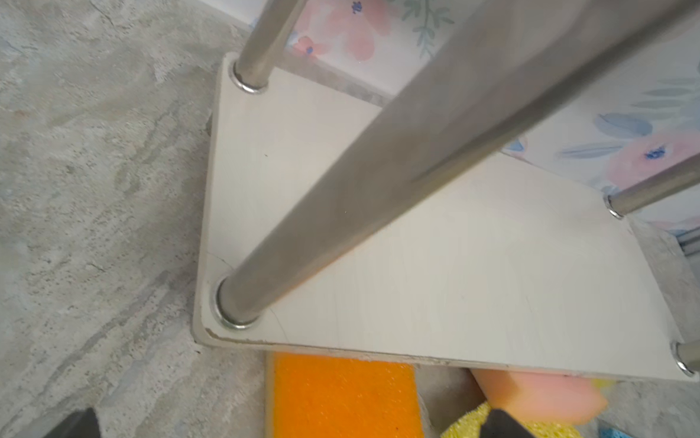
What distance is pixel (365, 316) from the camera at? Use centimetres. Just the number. 25.5
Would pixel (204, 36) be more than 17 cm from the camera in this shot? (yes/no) Yes
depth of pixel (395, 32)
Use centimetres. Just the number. 45.9
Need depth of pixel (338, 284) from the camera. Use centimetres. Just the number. 25.3
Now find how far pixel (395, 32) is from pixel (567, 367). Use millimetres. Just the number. 348
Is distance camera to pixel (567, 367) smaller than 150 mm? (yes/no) No
